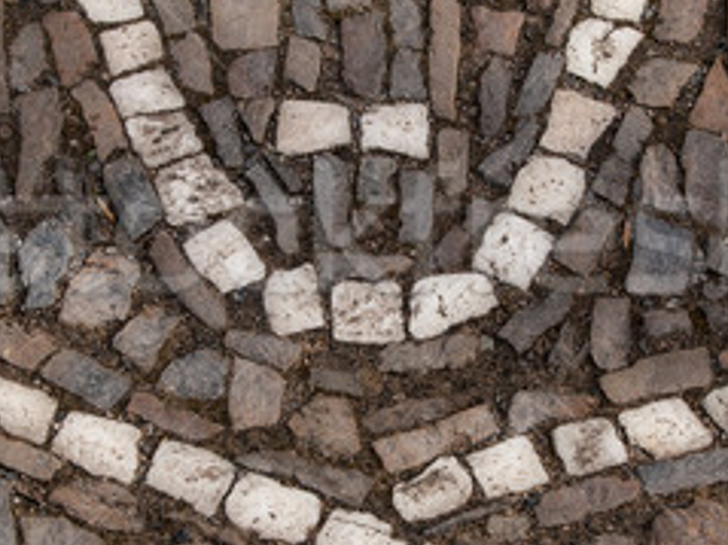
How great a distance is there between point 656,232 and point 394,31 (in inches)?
34.1

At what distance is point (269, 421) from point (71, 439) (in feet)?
1.50

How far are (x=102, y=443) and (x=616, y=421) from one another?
1.19 m

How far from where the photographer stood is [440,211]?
4.40 metres

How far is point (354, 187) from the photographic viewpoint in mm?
4423

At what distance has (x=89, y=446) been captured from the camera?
161 inches

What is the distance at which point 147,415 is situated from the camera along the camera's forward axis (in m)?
4.14

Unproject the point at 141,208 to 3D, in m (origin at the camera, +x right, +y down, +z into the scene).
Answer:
(-0.55, -0.16, 4.36)

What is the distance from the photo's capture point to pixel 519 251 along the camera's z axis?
14.2 ft

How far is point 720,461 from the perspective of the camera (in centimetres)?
410

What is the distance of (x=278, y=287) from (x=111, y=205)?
1.53 feet

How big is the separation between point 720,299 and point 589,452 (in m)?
0.52

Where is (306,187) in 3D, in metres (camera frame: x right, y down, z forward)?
(-0.14, -0.21, 4.42)

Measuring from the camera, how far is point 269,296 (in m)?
4.30

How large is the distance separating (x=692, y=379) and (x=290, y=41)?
1348mm

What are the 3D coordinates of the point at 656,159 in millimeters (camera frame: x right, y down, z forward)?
(735, -283, 4440)

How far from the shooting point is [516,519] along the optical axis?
13.2 feet

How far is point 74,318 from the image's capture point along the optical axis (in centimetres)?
423
